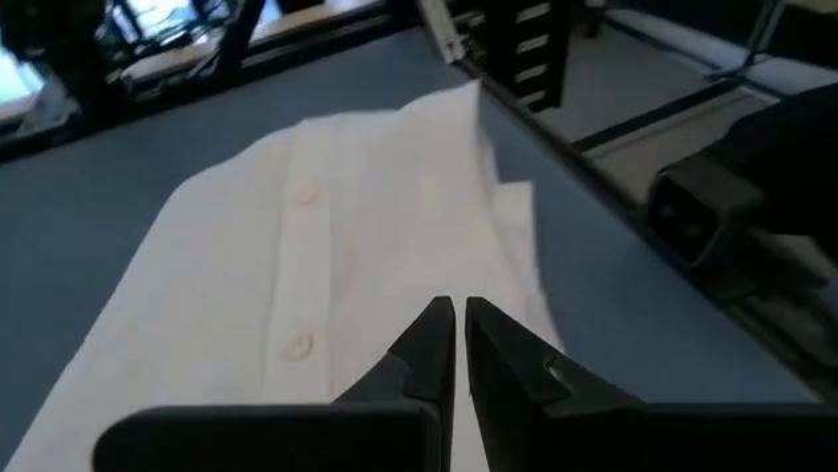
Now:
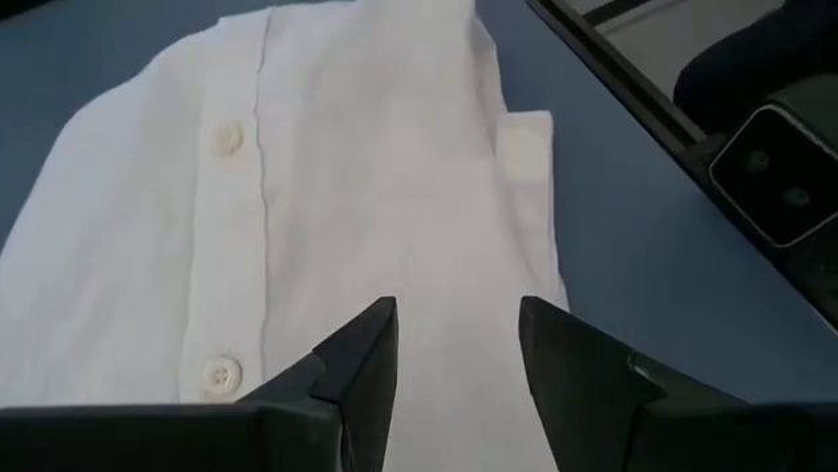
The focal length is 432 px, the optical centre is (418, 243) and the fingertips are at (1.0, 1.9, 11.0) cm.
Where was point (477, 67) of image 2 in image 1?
[480, 154]
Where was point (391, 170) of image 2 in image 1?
[420, 217]
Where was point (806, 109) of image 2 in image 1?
[684, 173]
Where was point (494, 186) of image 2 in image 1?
[492, 230]
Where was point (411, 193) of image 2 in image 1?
[433, 231]
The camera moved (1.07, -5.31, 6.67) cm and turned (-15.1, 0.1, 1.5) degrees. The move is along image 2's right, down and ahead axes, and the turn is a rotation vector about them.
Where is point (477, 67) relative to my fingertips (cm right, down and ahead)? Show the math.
Same point in image 1: (480, 154)
Lens distortion: small
Without the rotation = (480, 154) rotated by (15.1, -0.1, -1.5) degrees = (481, 24)
Shift in y = 24 - 67 = -43 px
Pixels from centre = 24 - 243 = -219 px
Depth = (focal length * move down - pixels from centre * move ahead) / shift = (432 * (-5.31) - (-219) * 6.67) / (-43) = (-2293.92 - (-1460.73)) / (-43) = -833.19 / (-43) = 19.4 cm
Right of the camera = (x - centre x) * depth / focal length = (477 - 418) * 19.4 / 432 = 2.6 cm
Down from the camera = (y - centre y) * depth / focal length = (67 - 243) * 19.4 / 432 = -7.9 cm
From the fingertips = (right, down, depth) - fingertips = (2.6, -7.9, 19.4) - (1.0, 1.9, 11.0) = (1.6, -9.8, 8.4) cm
If I closed now, would that point be between the fingertips? no
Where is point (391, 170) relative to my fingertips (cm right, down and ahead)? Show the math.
Same point in image 1: (420, 217)
Lens distortion: small
Without the rotation = (420, 217) rotated by (15.1, -0.1, -1.5) degrees = (417, 98)
Shift in y = 98 - 170 = -72 px
Pixels from centre = 98 - 243 = -145 px
Depth = (focal length * move down - pixels from centre * move ahead) / shift = (432 * (-5.31) - (-145) * 6.67) / (-72) = (-2293.92 - (-967.15)) / (-72) = -1326.77 / (-72) = 18.4 cm
Right of the camera = (x - centre x) * depth / focal length = (391 - 418) * 18.4 / 432 = -1.1 cm
Down from the camera = (y - centre y) * depth / focal length = (170 - 243) * 18.4 / 432 = -3.1 cm
From the fingertips = (right, down, depth) - fingertips = (-1.1, -3.1, 18.4) - (1.0, 1.9, 11.0) = (-2.1, -5.0, 7.4) cm
If I closed now, would that point be between the fingertips? no
